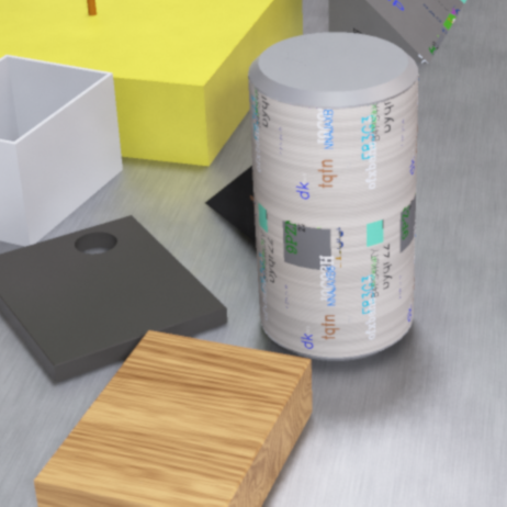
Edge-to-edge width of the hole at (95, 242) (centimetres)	2.0
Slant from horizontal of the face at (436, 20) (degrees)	43
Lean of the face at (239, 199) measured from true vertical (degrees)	0
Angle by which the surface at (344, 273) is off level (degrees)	90
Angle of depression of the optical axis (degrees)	31
